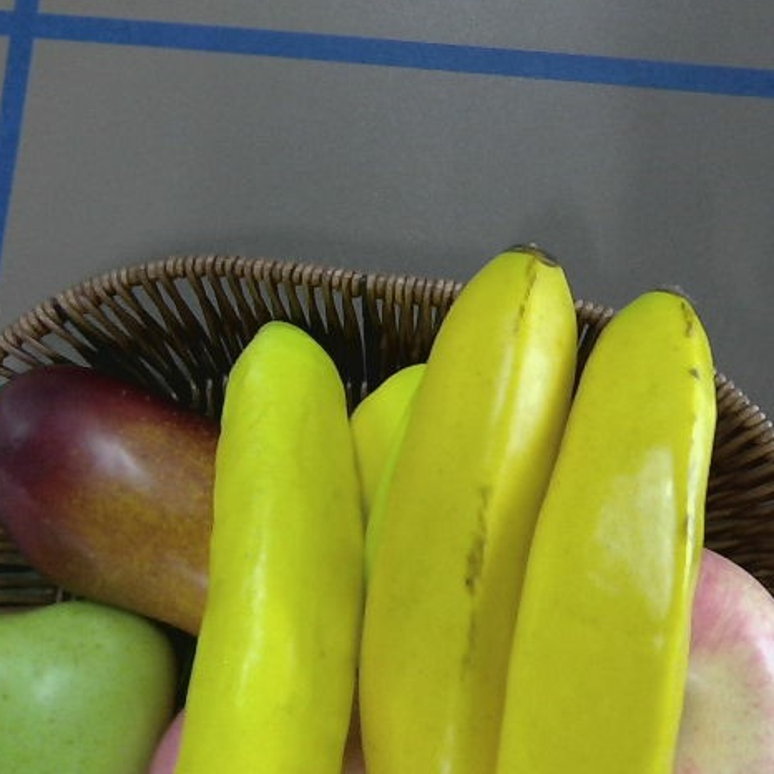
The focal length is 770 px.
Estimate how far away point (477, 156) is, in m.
0.287
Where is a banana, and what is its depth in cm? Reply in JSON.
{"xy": [598, 666], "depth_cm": 16.1}
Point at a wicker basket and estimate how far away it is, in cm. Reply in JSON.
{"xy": [166, 326], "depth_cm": 26.6}
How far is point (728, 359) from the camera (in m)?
0.278
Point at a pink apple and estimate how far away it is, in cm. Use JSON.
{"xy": [749, 691], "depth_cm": 19.1}
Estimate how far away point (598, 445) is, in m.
0.178
